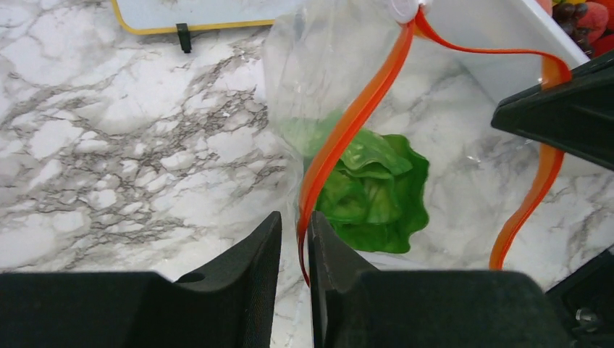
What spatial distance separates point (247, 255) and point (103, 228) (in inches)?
13.49

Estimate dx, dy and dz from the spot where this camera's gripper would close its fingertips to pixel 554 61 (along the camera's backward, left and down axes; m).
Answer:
(-0.018, -0.139, -0.081)

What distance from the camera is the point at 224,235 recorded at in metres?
0.371

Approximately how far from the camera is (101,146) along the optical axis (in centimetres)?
37.3

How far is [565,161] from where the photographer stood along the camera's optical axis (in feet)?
1.376

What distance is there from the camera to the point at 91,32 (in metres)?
0.403

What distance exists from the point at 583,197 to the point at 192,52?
0.593 m

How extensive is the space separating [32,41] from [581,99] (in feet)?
1.816

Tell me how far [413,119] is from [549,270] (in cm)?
27.5

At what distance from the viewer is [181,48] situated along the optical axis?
1.289ft

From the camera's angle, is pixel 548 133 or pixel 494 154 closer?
pixel 548 133

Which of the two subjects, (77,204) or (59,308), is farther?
(77,204)

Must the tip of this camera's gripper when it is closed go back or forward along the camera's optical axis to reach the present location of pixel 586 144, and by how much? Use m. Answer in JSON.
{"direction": "forward", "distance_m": 0.021}

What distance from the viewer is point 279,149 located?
1.326 feet

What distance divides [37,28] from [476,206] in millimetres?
617

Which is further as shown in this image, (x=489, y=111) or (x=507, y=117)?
(x=489, y=111)

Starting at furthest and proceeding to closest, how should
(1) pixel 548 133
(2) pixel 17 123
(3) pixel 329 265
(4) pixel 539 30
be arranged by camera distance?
(2) pixel 17 123 > (4) pixel 539 30 > (1) pixel 548 133 > (3) pixel 329 265

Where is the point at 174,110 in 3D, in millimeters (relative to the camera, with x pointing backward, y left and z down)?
(-396, 172, -85)

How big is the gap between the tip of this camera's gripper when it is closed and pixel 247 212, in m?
0.243

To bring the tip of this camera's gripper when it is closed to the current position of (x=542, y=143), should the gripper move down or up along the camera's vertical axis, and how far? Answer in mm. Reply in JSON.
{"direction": "up", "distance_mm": 39}

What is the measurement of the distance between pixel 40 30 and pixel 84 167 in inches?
7.55

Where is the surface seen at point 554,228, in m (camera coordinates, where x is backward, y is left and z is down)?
(-0.436, -0.343, 0.070)

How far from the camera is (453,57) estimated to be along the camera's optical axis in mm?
477

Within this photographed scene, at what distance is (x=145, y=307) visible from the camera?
3.2cm

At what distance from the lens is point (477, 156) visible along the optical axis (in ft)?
1.457

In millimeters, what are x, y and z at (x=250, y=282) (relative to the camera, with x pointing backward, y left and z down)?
(-67, 13, 22)

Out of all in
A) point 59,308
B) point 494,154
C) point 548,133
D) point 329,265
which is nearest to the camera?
point 59,308
